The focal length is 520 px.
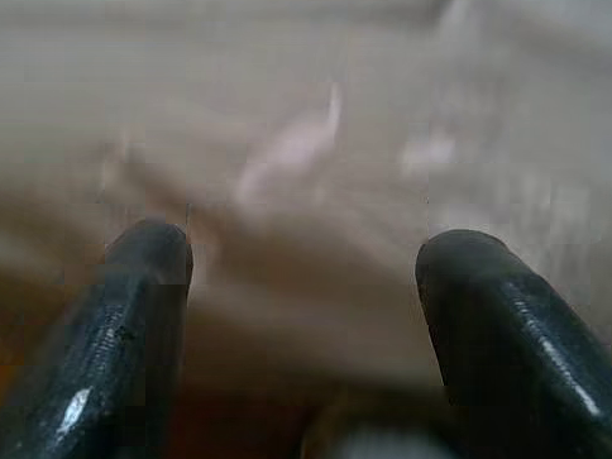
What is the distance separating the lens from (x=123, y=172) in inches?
9.21

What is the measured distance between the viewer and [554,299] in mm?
72

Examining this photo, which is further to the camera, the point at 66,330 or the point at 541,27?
the point at 541,27

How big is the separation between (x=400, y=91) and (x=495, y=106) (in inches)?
1.87

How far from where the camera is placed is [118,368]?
5.7cm

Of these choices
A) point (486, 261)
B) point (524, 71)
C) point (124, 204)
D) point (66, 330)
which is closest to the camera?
point (66, 330)

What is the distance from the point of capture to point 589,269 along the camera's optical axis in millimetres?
235

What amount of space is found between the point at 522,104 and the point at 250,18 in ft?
0.51

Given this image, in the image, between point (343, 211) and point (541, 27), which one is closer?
point (343, 211)

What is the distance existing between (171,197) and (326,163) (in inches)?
3.05

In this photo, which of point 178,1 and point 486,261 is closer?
point 486,261

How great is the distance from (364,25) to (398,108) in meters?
0.06

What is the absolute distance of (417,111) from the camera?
0.26m

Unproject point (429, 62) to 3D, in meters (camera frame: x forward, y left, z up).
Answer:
(0.273, -0.065, 0.090)

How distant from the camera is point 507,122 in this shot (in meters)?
0.26

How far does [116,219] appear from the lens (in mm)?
231

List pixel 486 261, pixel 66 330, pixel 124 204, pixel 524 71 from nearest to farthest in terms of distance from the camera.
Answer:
pixel 66 330
pixel 486 261
pixel 124 204
pixel 524 71

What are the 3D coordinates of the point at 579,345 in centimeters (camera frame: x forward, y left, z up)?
(6.4, -3.3, -1.4)

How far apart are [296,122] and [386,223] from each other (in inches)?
2.75

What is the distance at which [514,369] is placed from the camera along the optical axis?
0.07m

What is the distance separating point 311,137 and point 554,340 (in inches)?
7.95

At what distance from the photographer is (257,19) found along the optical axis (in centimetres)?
28.5

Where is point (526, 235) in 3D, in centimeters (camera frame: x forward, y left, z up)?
(23.9, -10.1, -0.3)
